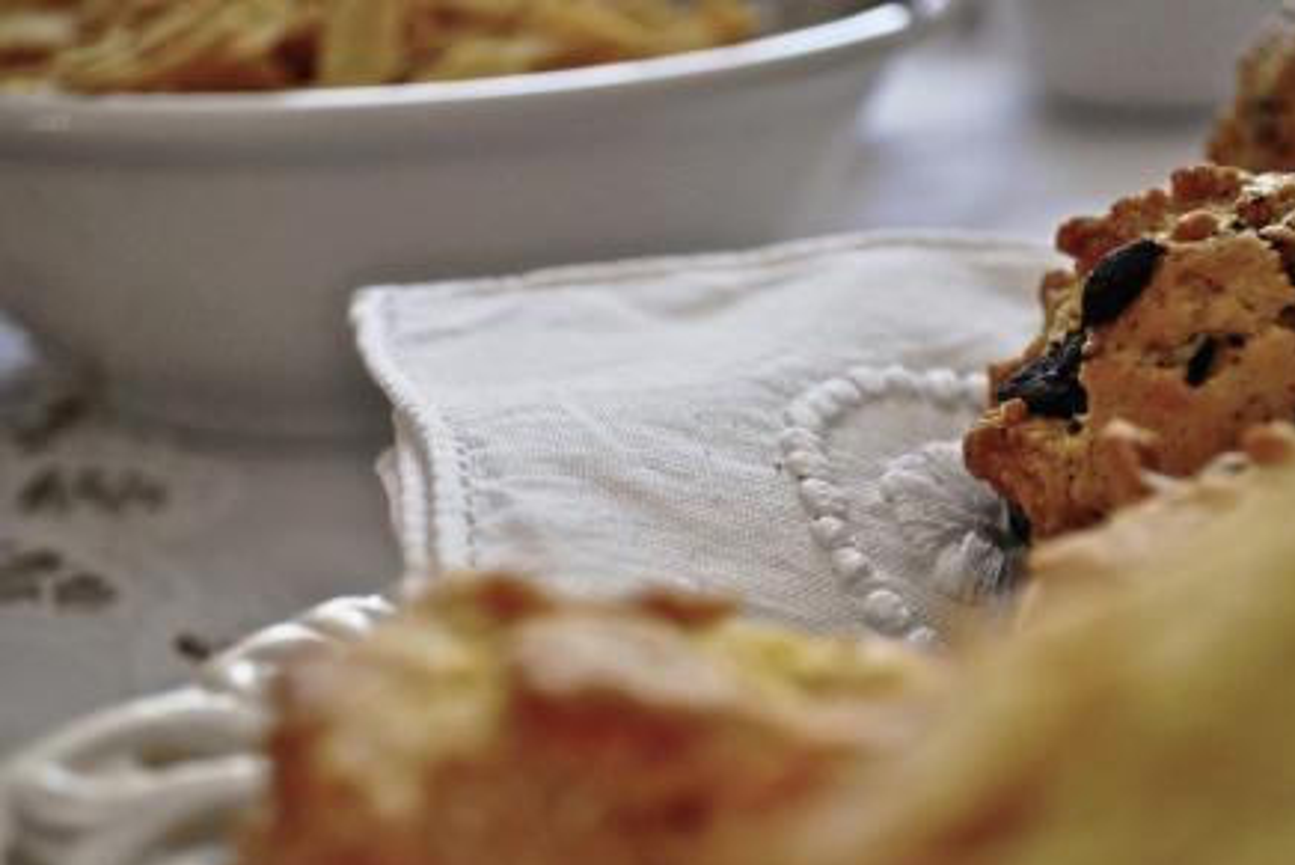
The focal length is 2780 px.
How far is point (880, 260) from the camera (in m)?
0.595
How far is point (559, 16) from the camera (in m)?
0.672
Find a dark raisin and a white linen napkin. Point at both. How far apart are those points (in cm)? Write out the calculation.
Dark raisin: pixel (1049, 381), depth ≈ 47.7 cm
White linen napkin: pixel (711, 423), depth ≈ 51.3 cm
Gap in the image plane ≈ 5.9 cm
Depth gap = 51.3 - 47.7 = 3.6 cm
Distance = √(gap in the image plane² + depth gap²) = √(5.9² + 3.6²) = 6.9 cm
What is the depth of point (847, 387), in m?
0.533
